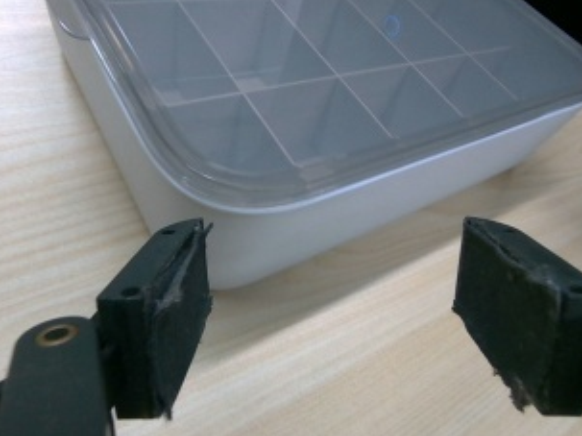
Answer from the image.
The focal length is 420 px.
The camera is separated from pixel (534, 223) by 304 millimetres.
The depth of pixel (45, 289) is 185 millimetres.
In this image, the depth of pixel (271, 335) is roughly 201 millimetres.
Compared with pixel (131, 241), pixel (544, 129) is farther from the lens by 49 millimetres.
Looking through the camera, pixel (390, 221) is about 252 millimetres away.
The distance from the camera to pixel (166, 246) comes out to 85 millimetres.
The Euclidean distance from pixel (271, 335) to pixel (544, 129) measures 210 millimetres.
The vector from pixel (534, 223) to pixel (45, 289) has a length of 314 millimetres.
